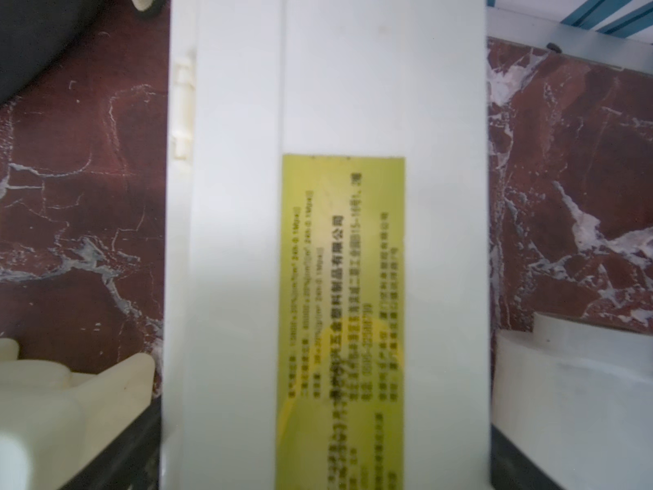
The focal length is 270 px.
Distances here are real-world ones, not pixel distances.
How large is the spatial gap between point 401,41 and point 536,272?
157 millimetres

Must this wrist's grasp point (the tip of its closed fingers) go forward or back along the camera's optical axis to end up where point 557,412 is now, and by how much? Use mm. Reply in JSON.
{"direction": "forward", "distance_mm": 27}

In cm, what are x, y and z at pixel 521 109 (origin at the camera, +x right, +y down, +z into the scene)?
(11.7, -7.6, 17.4)

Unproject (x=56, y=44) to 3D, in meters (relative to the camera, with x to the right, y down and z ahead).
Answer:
(-0.137, -0.094, 0.128)

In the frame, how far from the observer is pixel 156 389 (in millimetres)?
146

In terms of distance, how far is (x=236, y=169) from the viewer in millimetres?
65

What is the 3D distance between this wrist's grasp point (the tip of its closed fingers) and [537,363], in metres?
0.10

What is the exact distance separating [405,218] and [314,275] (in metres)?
0.03

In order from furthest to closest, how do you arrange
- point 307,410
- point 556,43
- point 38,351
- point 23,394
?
1. point 556,43
2. point 38,351
3. point 23,394
4. point 307,410

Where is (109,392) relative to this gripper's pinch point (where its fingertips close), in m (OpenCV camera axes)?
(-0.087, 0.009, 0.016)

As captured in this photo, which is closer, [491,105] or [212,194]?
[212,194]

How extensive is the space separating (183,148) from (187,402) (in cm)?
5.8

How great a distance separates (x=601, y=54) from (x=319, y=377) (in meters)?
0.28

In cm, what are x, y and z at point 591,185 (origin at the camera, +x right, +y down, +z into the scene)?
(15.8, -3.3, 17.7)

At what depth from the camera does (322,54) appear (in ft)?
0.23

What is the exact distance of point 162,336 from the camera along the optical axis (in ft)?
0.48

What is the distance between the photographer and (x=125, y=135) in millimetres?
149

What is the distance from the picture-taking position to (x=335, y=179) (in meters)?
0.07

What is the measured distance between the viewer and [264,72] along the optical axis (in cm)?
6.7

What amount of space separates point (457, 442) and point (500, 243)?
13.2 centimetres

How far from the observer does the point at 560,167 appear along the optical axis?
0.17 metres

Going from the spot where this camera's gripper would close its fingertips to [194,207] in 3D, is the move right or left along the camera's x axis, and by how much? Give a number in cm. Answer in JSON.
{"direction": "left", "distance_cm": 2.6}

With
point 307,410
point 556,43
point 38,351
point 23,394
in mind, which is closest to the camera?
point 307,410

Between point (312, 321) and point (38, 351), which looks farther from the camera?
point (38, 351)

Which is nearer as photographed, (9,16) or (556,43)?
(9,16)

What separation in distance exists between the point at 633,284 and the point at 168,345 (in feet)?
0.81

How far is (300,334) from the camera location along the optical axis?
2.57 inches
